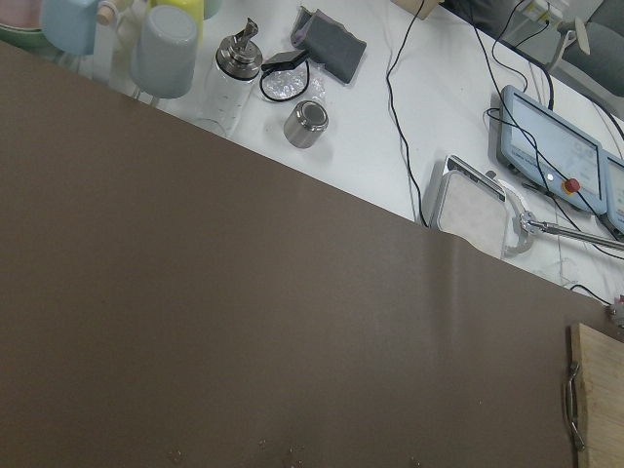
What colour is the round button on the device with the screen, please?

Red

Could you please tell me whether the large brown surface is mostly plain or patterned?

Mostly plain

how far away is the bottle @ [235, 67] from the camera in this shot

about 19.9 in

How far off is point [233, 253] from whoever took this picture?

about 19.0 in

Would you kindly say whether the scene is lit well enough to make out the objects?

Yes, it is lit well enough

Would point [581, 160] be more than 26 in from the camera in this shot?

yes

